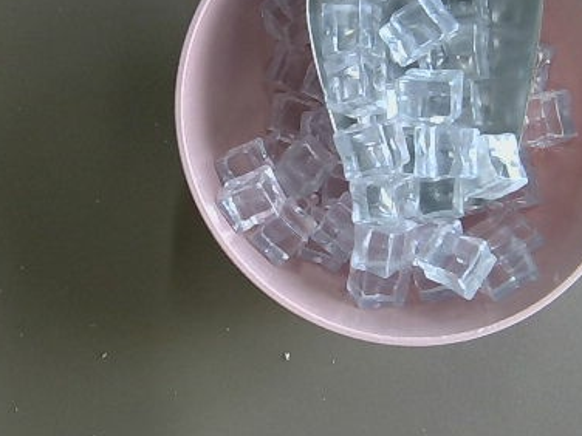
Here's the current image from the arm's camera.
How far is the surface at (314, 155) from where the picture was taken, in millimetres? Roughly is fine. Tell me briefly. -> Roughly 341 mm from the viewpoint.
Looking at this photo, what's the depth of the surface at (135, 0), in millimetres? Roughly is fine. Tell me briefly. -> Around 389 mm.
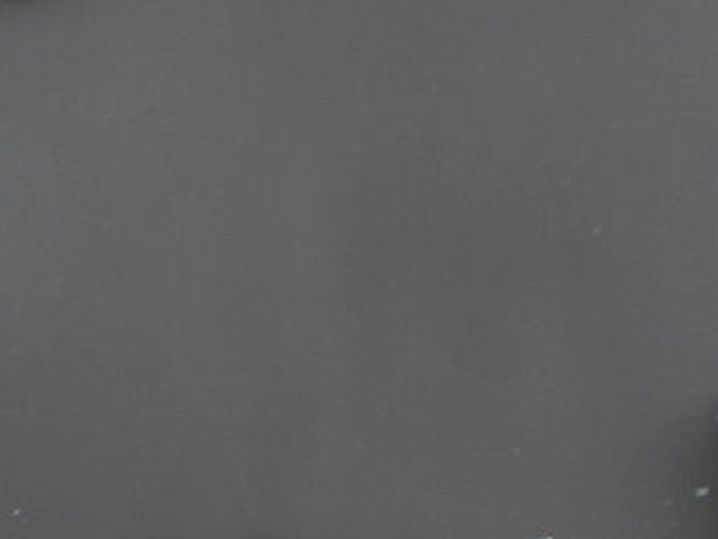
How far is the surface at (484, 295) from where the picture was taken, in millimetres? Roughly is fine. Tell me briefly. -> Roughly 281 mm from the viewpoint.
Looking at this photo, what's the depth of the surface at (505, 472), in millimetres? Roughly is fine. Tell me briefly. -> Around 261 mm.
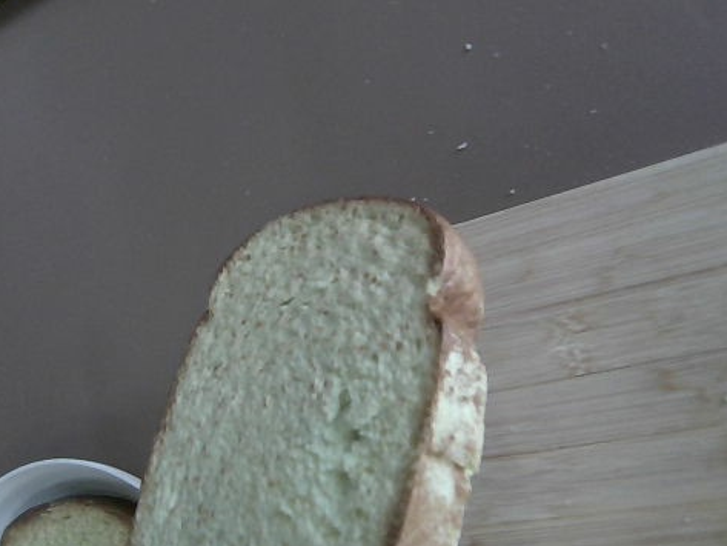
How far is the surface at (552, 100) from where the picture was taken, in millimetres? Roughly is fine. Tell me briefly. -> Roughly 279 mm from the viewpoint.
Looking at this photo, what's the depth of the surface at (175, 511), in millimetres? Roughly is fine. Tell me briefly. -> Around 167 mm.
